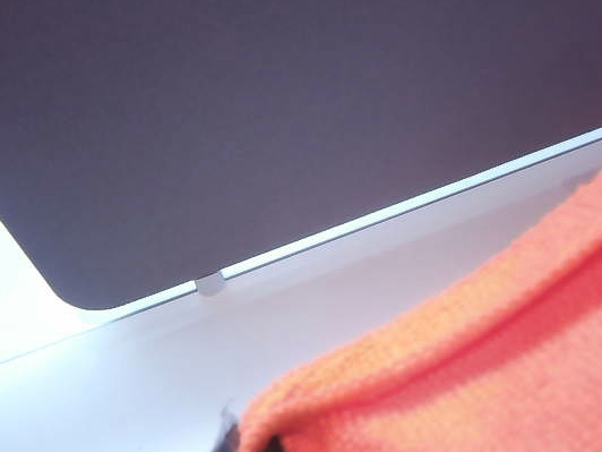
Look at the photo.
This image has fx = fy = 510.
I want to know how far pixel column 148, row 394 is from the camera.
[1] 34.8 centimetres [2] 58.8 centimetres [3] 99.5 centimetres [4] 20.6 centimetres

1

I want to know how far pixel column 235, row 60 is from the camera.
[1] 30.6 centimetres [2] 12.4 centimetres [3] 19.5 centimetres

1

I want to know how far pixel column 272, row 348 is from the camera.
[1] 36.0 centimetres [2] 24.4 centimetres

1

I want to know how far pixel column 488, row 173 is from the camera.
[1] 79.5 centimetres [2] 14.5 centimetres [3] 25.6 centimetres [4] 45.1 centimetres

4

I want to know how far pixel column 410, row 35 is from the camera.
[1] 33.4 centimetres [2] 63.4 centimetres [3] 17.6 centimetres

1

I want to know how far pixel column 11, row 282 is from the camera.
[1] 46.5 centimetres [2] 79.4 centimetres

1

